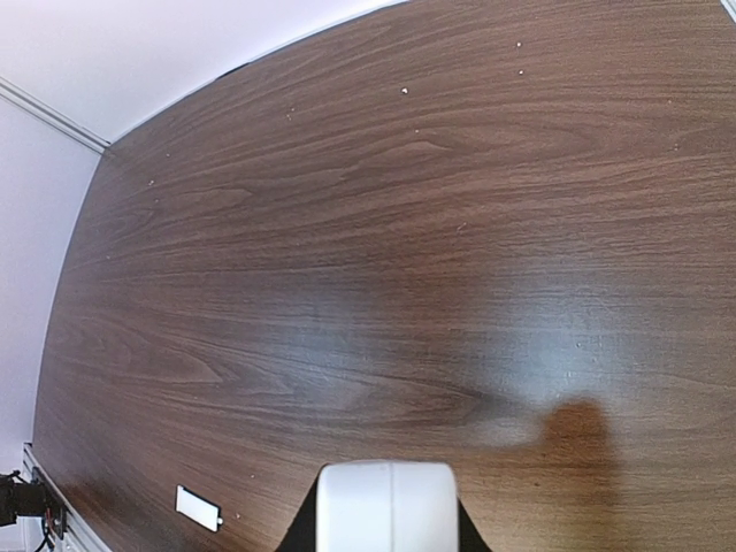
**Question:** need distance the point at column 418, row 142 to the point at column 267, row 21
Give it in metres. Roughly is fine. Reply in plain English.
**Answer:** The real-world distance between the point at column 418, row 142 and the point at column 267, row 21 is approximately 0.34 metres.

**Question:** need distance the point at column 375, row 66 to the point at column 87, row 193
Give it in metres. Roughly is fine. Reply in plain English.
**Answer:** The real-world distance between the point at column 375, row 66 and the point at column 87, row 193 is approximately 0.73 metres.

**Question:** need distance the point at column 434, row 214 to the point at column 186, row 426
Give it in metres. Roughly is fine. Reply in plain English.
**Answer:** The real-world distance between the point at column 434, row 214 and the point at column 186, row 426 is approximately 0.30 metres.

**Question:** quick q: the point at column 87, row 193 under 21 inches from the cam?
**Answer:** No

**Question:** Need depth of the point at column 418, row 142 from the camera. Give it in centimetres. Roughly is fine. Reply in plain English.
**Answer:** Measured from the camera, the point at column 418, row 142 is 30 centimetres away.

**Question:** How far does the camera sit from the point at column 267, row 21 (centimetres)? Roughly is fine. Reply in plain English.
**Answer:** The distance between the lens and the point at column 267, row 21 is 45 centimetres.

